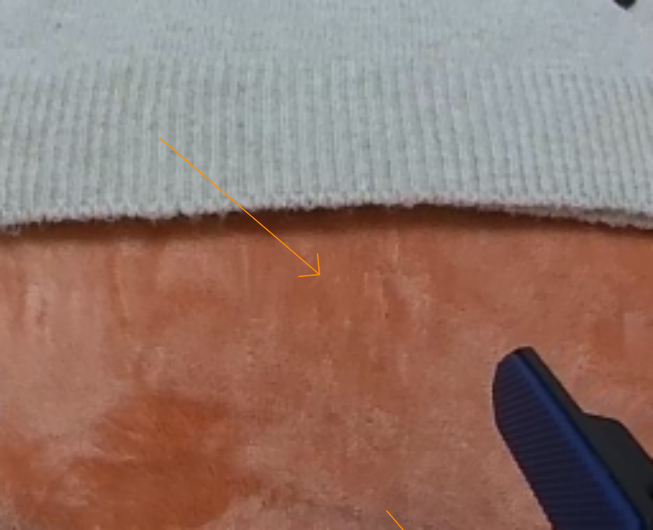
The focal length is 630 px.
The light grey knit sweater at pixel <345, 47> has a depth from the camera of 221 millimeters.
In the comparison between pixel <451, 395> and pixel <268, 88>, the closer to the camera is pixel <451, 395>.
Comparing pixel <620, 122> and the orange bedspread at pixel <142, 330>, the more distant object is pixel <620, 122>.
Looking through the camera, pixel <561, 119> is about 212 millimeters away.
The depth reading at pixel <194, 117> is 205 millimeters.
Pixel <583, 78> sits 220 millimeters from the camera.
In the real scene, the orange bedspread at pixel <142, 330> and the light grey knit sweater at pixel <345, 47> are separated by 124 millimeters, point to point.
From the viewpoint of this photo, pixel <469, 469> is 174 millimeters away.
